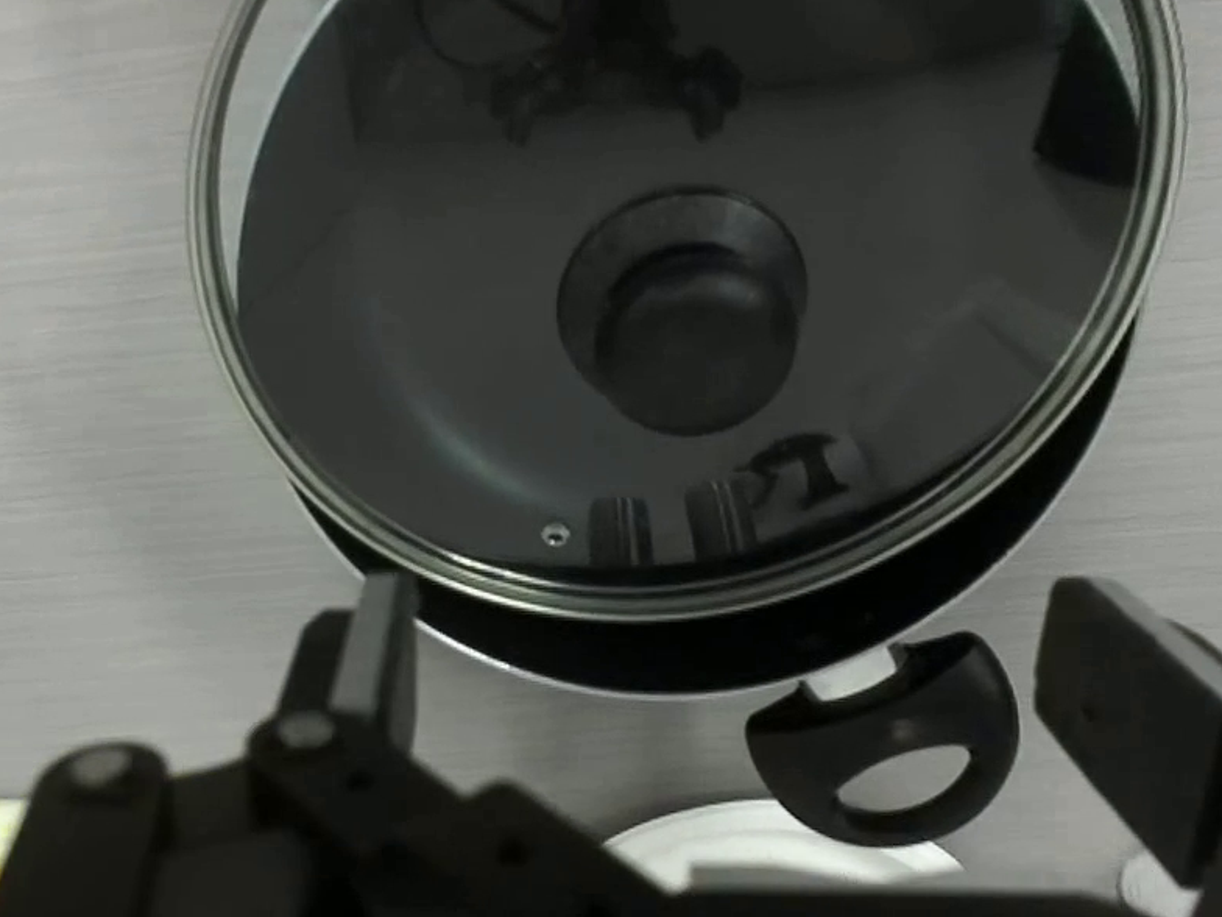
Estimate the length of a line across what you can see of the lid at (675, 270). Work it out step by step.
Actual size ≈ 24.0 cm
Opposite edges: (200, 270), (1141, 270)
Size in pixels = 1141 − 200 = 941 px
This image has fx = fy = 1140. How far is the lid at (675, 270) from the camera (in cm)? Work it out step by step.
Distance from the camera = focal length × actual size ÷ size in pixels = 1140 × 24.0 ÷ 941 = 29.1 cm
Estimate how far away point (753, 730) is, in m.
0.379
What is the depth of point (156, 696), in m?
0.503
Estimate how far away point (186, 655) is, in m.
0.494
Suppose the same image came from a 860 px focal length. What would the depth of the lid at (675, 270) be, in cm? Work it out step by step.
Distance from the camera = focal length × actual size ÷ size in pixels = 860 × 24.0 ÷ 941 = 21.9 cm
